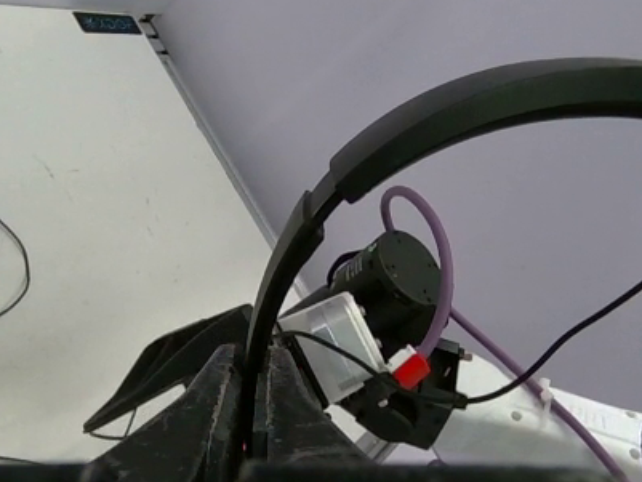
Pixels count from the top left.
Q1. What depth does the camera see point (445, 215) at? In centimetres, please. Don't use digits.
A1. eighty-five centimetres

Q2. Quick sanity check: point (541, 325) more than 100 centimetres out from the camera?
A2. no

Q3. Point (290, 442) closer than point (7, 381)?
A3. yes

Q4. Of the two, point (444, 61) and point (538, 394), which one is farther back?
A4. point (444, 61)

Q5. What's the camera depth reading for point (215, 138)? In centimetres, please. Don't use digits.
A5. ninety-six centimetres

